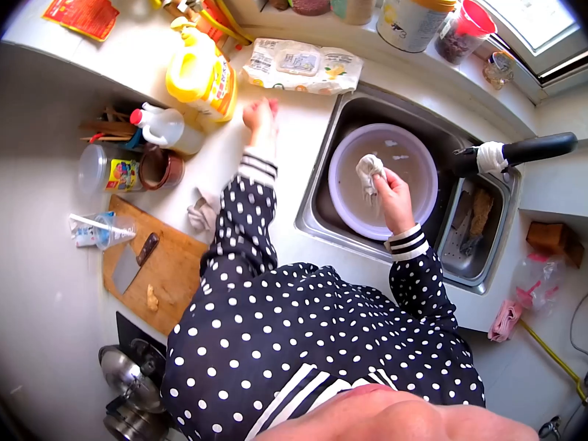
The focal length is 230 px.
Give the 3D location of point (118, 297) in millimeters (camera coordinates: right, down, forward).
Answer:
(-610, 262, 571)

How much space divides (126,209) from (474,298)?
1.049m

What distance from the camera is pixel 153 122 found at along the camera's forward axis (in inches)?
13.41

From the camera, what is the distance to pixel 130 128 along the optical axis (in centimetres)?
42.0

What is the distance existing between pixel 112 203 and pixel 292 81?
0.621 meters

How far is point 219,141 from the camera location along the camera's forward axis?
51.5 cm

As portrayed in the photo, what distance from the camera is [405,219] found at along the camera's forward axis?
34.3 cm

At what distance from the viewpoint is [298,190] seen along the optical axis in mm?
499

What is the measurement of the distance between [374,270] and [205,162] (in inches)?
19.19

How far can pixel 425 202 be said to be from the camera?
59.9cm

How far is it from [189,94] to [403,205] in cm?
41.3

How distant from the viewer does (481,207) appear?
528 mm

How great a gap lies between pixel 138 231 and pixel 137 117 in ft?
1.161

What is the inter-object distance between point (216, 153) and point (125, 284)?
0.505 meters

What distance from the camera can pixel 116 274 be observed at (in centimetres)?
54.9

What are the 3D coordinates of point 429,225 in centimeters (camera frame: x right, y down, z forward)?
(40.3, 1.5, 58.6)

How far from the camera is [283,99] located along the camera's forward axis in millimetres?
450

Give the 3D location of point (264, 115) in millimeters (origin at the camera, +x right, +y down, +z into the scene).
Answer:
(-57, -201, 395)
